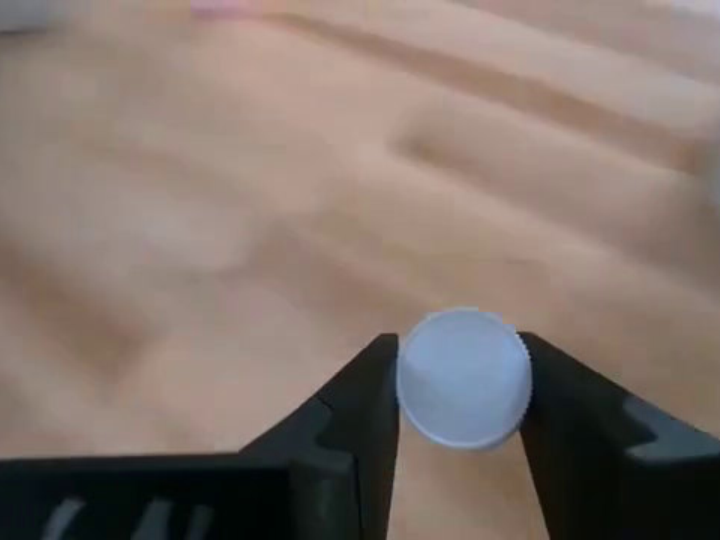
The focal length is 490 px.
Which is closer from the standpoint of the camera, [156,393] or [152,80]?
[156,393]

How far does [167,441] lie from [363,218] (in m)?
0.139

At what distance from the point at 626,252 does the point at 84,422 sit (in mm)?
265

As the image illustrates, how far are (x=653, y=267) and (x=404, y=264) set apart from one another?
0.343 ft

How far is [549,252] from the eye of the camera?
0.199 meters

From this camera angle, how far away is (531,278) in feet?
0.654

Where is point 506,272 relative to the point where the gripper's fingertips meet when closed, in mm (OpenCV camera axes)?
(40, -18, 97)

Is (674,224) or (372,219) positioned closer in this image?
(674,224)

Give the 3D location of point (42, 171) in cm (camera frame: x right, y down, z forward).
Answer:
(-18.5, -5.8, 30.7)

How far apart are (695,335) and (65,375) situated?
0.295 metres

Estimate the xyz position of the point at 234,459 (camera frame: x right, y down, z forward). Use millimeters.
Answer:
(-9, 14, 37)

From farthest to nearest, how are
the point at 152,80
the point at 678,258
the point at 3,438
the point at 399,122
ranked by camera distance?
the point at 152,80, the point at 3,438, the point at 399,122, the point at 678,258

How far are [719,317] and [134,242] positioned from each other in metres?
0.278

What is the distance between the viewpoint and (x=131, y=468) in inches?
1.45

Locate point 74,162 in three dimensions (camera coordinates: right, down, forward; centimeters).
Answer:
(-16.5, -6.2, 30.1)

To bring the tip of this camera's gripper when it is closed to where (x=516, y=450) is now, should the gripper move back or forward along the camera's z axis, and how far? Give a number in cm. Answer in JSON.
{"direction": "forward", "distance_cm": 7.8}

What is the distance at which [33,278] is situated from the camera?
288 millimetres

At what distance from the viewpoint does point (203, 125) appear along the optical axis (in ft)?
0.911

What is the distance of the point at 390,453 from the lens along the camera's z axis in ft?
0.281

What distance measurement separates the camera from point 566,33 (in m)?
0.221

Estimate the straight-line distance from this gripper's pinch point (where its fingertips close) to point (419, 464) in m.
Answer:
0.108

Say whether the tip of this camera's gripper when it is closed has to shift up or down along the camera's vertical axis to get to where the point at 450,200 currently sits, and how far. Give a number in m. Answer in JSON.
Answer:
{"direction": "up", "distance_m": 0.051}

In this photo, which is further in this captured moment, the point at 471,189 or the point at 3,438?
the point at 3,438

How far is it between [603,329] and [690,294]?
0.119 feet

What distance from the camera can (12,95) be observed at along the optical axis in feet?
1.090

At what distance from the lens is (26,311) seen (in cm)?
28.4

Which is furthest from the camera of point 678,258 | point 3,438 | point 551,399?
point 3,438
